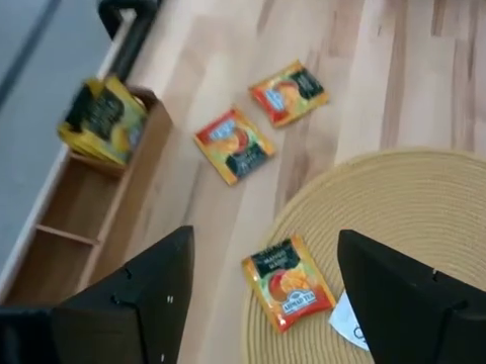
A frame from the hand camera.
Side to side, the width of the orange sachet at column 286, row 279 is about 6 cm.
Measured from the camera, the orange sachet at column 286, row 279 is 31 cm away.
